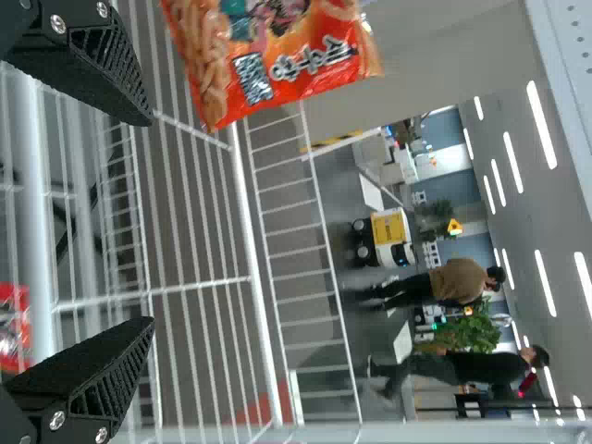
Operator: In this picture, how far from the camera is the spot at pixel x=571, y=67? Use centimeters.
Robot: 33.1 cm
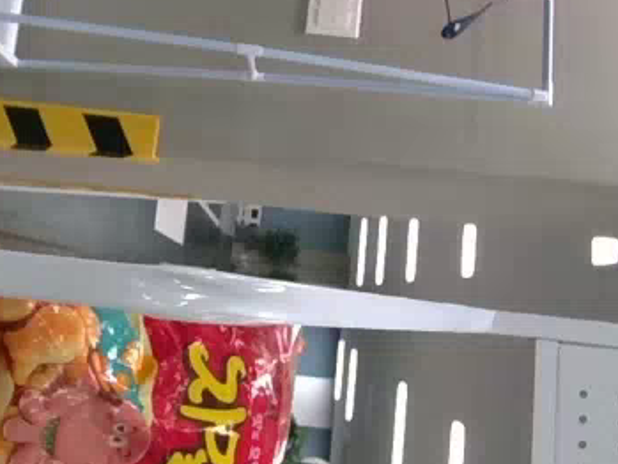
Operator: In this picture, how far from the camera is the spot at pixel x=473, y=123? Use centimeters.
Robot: 154.5 cm
